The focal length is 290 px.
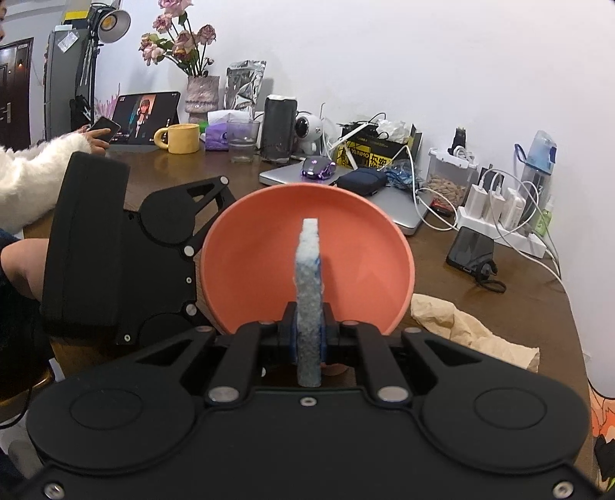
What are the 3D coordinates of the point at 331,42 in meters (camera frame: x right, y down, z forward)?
(0.062, -0.595, 0.659)

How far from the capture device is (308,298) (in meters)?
0.102

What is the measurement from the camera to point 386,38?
0.582 meters

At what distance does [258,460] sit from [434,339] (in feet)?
0.215

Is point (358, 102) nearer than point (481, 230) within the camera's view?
No

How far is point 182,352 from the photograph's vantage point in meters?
0.071

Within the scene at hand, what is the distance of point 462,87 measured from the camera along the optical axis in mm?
545

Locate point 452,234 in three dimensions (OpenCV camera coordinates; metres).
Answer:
(0.252, -0.028, 0.459)

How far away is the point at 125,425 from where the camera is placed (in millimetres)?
40

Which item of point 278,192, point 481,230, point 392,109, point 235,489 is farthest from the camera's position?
point 392,109

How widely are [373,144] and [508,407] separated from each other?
2.289ft

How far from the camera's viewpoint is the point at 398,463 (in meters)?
0.037

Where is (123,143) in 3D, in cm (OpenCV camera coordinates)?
(-64.5, -37.3, 79.3)

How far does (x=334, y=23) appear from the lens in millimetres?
627

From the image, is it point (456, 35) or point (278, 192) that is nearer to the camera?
point (278, 192)

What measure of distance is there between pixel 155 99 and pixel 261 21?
441 millimetres

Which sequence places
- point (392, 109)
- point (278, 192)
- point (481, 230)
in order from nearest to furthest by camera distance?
point (278, 192)
point (481, 230)
point (392, 109)

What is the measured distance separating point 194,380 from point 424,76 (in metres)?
0.770

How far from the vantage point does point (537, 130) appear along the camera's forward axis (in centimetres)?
47.5

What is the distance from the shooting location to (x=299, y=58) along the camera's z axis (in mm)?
727

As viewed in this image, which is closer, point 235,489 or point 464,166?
point 235,489

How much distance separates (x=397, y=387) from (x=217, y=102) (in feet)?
3.401

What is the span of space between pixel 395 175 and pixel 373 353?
1.906 ft
